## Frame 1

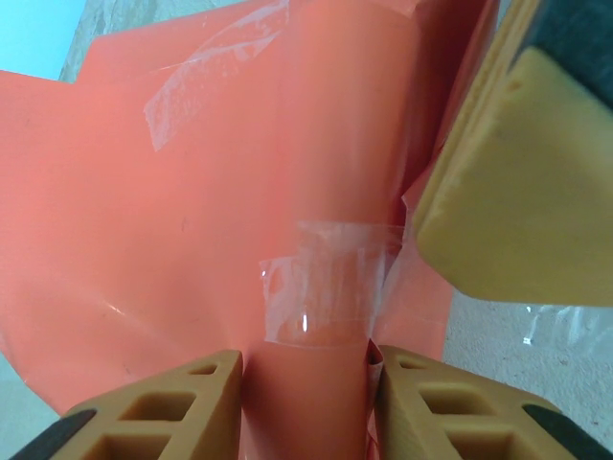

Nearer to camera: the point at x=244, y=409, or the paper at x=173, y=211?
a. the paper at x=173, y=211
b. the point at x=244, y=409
b
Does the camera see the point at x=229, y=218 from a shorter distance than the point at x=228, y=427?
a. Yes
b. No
b
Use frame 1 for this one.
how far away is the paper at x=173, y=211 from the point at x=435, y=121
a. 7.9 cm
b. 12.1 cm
a
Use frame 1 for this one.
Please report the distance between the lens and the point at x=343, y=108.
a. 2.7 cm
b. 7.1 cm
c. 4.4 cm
b
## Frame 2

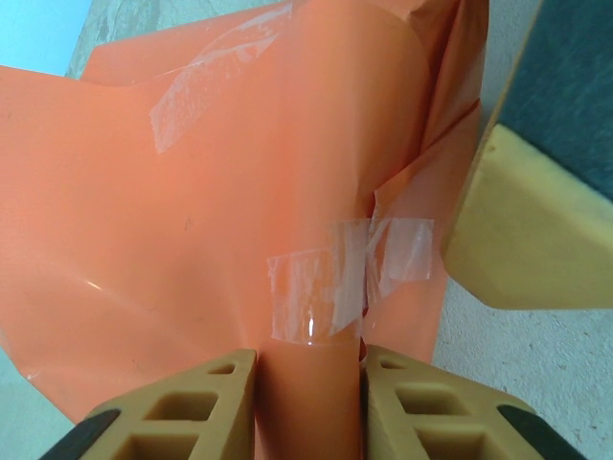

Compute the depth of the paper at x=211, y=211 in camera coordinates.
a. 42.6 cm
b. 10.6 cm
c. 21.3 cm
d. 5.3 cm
b
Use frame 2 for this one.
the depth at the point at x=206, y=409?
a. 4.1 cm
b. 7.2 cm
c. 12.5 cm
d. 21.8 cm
b
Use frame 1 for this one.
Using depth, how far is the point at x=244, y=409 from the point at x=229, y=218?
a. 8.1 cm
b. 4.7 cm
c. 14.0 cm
b
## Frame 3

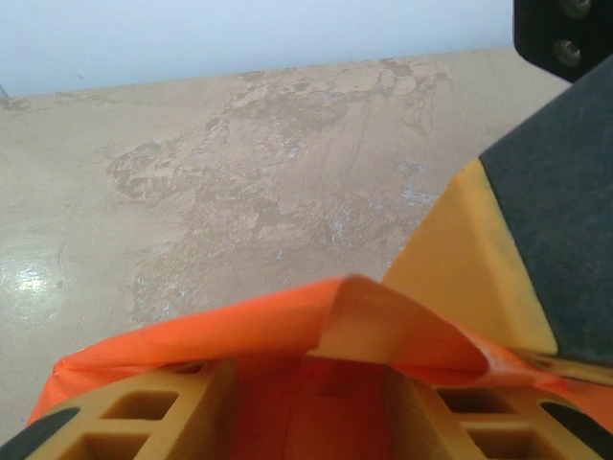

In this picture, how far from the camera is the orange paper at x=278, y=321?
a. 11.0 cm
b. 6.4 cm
b
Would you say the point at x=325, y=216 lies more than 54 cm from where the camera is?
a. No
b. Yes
a
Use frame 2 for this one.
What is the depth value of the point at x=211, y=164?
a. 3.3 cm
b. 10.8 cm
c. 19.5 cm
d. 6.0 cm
b
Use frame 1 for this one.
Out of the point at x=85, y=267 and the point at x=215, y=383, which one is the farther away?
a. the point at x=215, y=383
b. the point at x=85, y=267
b
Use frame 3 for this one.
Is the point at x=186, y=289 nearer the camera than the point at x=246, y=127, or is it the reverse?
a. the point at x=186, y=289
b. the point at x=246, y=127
a
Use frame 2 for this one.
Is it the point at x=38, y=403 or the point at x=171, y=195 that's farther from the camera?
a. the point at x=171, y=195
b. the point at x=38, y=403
b
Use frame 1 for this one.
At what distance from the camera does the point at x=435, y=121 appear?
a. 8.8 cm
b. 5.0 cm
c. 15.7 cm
a
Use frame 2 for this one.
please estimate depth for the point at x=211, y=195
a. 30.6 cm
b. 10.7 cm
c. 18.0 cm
b
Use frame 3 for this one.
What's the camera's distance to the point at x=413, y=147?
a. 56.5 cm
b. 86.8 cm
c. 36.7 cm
c
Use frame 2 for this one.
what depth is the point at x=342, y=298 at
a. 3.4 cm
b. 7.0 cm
b
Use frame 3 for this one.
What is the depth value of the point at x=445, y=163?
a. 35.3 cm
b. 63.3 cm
a
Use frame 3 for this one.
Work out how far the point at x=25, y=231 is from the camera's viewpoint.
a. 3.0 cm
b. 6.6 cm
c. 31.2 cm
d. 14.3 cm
c
